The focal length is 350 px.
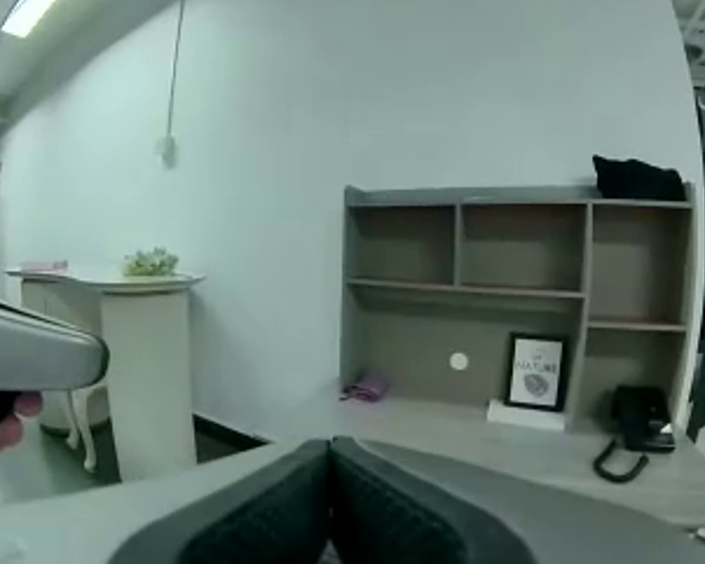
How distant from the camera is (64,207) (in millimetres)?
2011

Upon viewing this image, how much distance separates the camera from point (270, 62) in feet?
3.932

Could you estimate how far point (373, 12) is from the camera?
101.4 centimetres

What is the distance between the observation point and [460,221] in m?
0.852

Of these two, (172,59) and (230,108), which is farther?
(172,59)

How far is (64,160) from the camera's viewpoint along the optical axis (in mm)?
2001

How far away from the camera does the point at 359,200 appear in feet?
3.349

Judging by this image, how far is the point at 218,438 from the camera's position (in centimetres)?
143.7

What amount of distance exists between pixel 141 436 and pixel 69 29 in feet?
10.504

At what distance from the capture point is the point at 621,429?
0.717 m

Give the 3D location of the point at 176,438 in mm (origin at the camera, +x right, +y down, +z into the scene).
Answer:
(-599, 552, 1097)

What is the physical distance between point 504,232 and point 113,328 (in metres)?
1.180

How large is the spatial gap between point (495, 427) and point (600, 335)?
36.3 cm

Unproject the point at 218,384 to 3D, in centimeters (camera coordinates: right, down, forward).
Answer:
(-55.8, 44.1, 141.3)

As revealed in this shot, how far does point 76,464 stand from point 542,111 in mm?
2015

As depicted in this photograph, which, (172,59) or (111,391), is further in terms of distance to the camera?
(172,59)

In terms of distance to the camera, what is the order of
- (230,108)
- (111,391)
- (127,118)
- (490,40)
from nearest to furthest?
(490,40) < (111,391) < (230,108) < (127,118)

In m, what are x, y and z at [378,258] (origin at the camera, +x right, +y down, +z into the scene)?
(0.078, -0.070, 1.068)

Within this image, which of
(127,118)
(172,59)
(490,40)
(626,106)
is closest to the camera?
(626,106)

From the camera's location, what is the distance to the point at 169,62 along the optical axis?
1.455m

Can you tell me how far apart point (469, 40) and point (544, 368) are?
95.8 cm

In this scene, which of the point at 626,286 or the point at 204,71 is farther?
the point at 204,71

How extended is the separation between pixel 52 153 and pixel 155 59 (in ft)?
4.682
